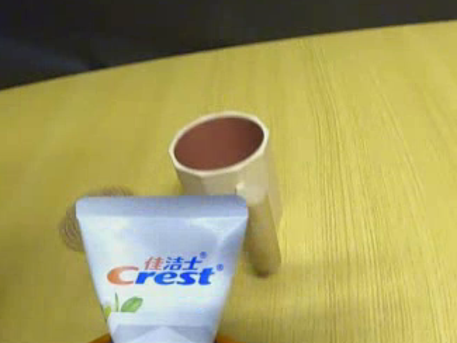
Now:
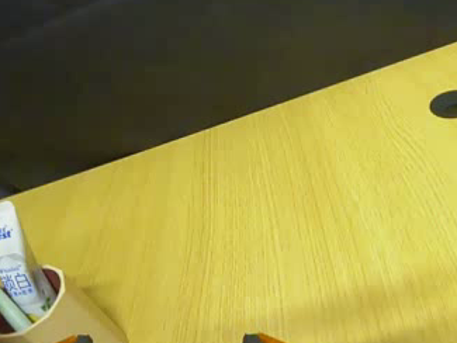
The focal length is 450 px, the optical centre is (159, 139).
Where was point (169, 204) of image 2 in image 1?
[285, 90]
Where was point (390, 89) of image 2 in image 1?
out of view
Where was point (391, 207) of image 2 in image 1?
out of view
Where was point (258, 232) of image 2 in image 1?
[376, 118]
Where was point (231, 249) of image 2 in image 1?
[355, 128]
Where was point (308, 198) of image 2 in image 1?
[415, 100]
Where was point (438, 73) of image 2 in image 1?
out of view
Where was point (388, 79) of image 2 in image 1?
out of view
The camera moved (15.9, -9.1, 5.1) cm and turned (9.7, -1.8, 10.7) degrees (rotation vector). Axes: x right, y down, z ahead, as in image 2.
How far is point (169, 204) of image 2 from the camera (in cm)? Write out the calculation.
Match in image 1: (285, 90)
Lens distortion: too large to triangulate
Estimated depth ≈ 50.7 cm
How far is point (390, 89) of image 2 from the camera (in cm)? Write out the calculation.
Match in image 1: out of view, so can't triangulate
Estimated depth ≈ 48.1 cm
